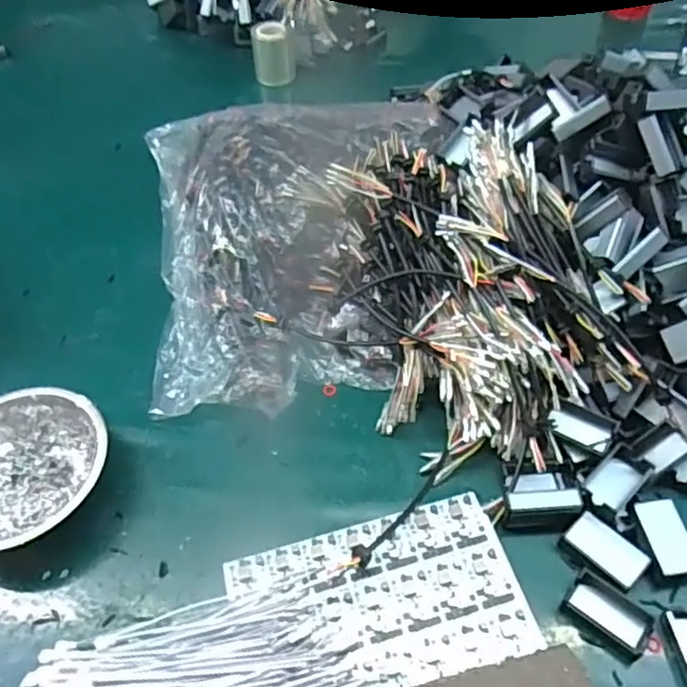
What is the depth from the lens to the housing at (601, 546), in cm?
43.2
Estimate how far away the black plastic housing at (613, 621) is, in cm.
41.3
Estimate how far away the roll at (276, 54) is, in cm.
83.9
